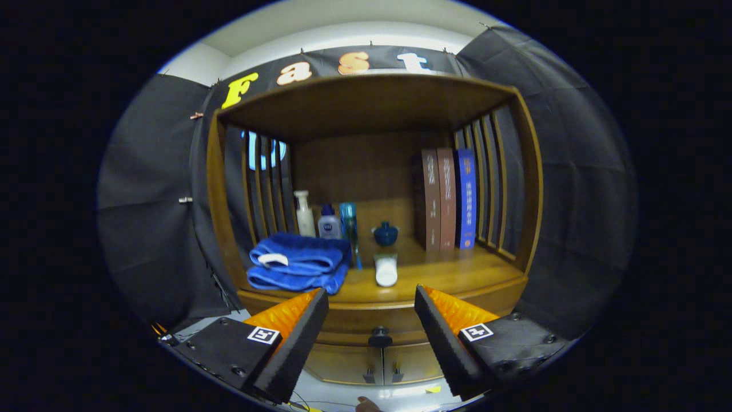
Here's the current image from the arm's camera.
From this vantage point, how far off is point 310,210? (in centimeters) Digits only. 47.2
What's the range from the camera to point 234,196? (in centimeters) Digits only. 88.8
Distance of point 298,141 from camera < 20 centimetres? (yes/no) No.
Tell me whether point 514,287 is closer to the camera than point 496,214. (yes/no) Yes.
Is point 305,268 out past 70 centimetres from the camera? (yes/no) No.
